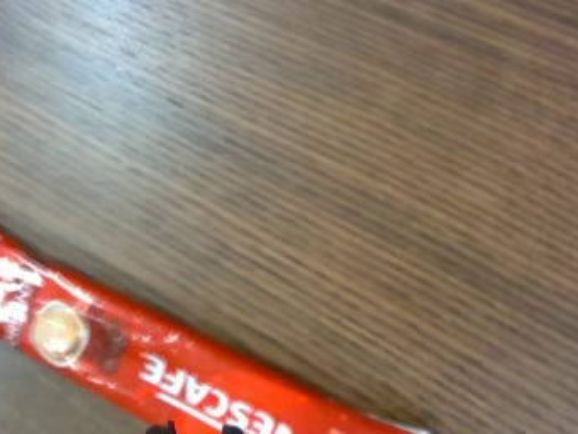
Find the distance between the red Nescafe sachet at [165, 377] and the camera. [cm] Digits only.
14.0
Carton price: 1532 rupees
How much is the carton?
The carton costs 1532 rupees.
I need the actual distance from the red Nescafe sachet at [165, 377] to the surface at [197, 24], not the on-screen one. [cm] Digits only.
9.5
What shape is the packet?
It is a long, narrow stick shape.
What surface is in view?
A brown wood-grain surface
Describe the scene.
A red Nescafe stick sachet lies diagonally across the lower left of the view, with its lettering upside down. It rests on a brown wood-grain surface, which is otherwise mostly empty. The image is slightly blurry, with a pale sheen of light at the upper left.
